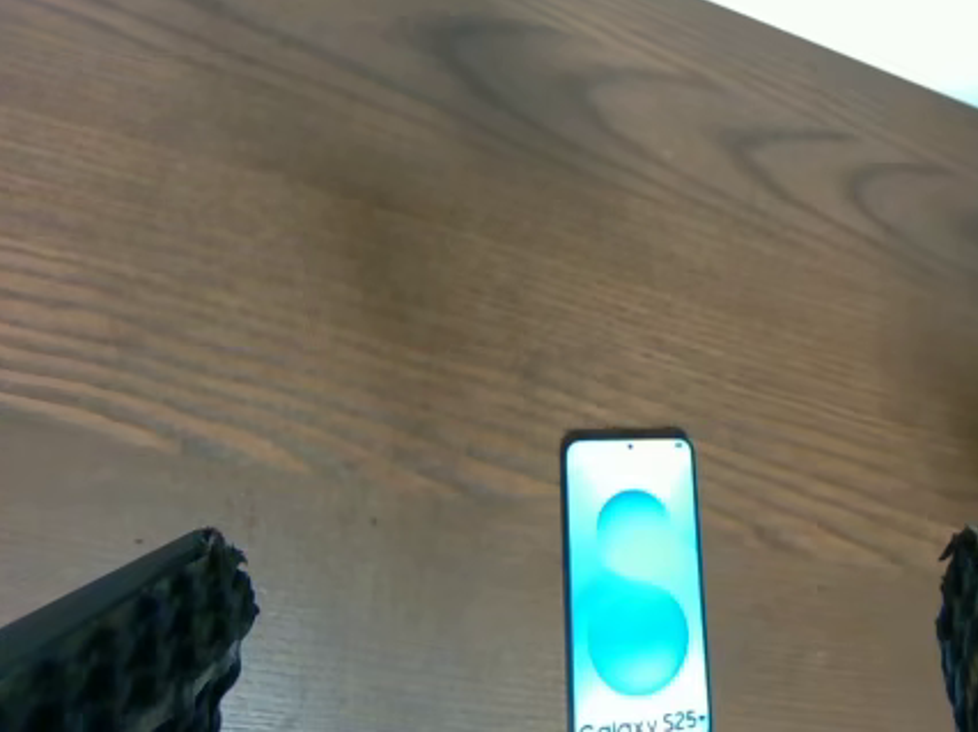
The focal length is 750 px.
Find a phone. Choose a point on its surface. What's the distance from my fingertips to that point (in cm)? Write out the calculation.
Where the fingertips would meet: pixel (595, 584), depth ≈ 9.5 cm
Phone: pixel (630, 469), depth ≈ 39.8 cm
Forward = object depth - fingertip depth = 39.8 - 9.5 = 30.3 cm
Right of the fingertips ≈ 1.5 cm
Down from the fingertips ≈ 4.6 cm
Distance = √(forward² + right² + down²) = √(30.3² + 1.5² + 4.6²) = 30.7 cm
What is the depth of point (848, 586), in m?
0.44
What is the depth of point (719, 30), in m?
0.50
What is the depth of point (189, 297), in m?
0.35
